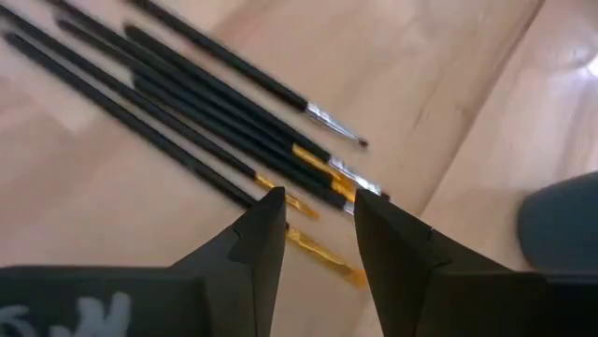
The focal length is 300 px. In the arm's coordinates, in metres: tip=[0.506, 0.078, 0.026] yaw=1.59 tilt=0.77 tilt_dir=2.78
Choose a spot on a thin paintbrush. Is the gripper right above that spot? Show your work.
Thin paintbrush: pixel (200, 169)
Spot straight below the gripper: (297, 232)
Error right in the image ≈ -0.045 m
Error up in the image ≈ 0.023 m
Image right, in the arm's axes = (cos(yaw), sin(yaw)) = (cos(1.59), sin(1.59)) = (-0.019, 1.000)
Image up, in the arm's axes = (-sin(yaw), cos(yaw)) = (-1.000, -0.019)
Move = error right · image right + error up · image up = -0.045 · (-0.019, 1.000) + 0.023 · (-1.000, -0.019) = (-0.022, -0.045) m
New position = tip + move = (0.506, 0.078) + (-0.022, -0.045) = (0.484, 0.033) m
Length of the move = √((-0.022)² + (-0.045)²) = 0.050 m
Lined up (within 0.02 m)? 0.050 ≥ 0.02, so no
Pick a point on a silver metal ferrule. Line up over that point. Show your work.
Silver metal ferrule: pixel (334, 163)
Spot straight below the gripper: (297, 232)
Error right in the image ≈ 0.017 m
Error up in the image ≈ 0.034 m
Image right, in the arm's axes = (cos(yaw), sin(yaw)) = (cos(1.59), sin(1.59)) = (-0.019, 1.000)
Image up, in the arm's axes = (-sin(yaw), cos(yaw)) = (-1.000, -0.019)
Move = error right · image right + error up · image up = 0.017 · (-0.019, 1.000) + 0.034 · (-1.000, -0.019) = (-0.034, 0.016) m
New position = tip + move = (0.506, 0.078) + (-0.034, 0.016) = (0.472, 0.094) m
Length of the move = √((-0.034)² + 0.016²) = 0.038 m
Lined up to begin with (within 0.02 m)? 0.038 ≥ 0.02, so no
